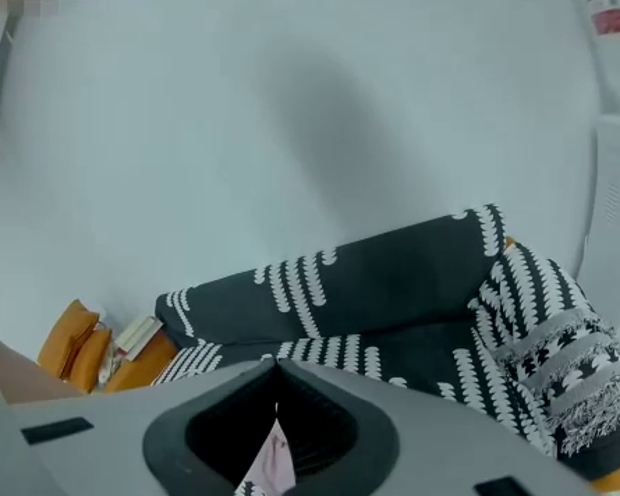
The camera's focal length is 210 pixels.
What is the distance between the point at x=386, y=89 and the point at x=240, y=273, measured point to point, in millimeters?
about 749 mm
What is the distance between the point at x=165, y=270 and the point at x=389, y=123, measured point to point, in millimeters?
about 1037 mm
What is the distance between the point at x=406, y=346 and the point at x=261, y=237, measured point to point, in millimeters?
about 569 mm
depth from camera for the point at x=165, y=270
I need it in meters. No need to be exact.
about 0.84 m
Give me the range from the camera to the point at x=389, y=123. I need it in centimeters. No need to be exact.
about 48 cm
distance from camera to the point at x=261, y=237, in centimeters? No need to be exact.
about 69 cm
